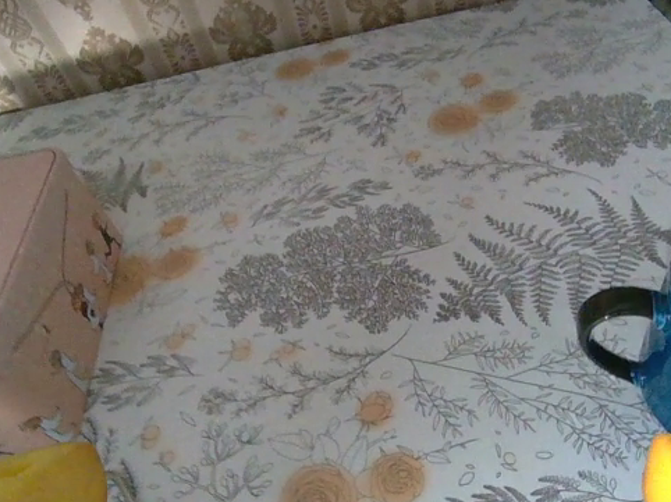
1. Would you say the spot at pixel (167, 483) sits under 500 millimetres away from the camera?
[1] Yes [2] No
1
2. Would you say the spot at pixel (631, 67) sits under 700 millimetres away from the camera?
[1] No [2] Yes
2
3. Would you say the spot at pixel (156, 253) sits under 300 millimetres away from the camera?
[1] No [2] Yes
1
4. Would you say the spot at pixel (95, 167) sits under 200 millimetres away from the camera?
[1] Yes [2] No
2
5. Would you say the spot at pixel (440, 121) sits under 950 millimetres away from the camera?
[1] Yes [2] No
1
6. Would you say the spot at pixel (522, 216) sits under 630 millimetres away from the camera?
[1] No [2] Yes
2
